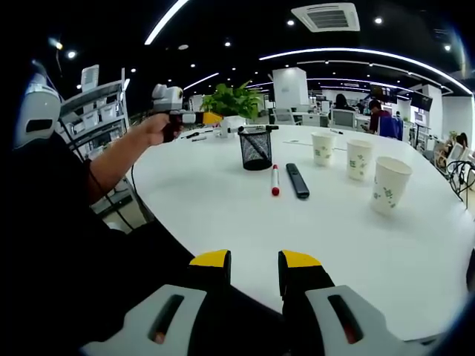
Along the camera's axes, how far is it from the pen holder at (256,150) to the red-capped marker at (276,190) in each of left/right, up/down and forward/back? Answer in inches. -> right by 1.3 inches, then down by 3.7 inches, then back by 3.9 inches
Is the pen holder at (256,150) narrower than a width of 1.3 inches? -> no
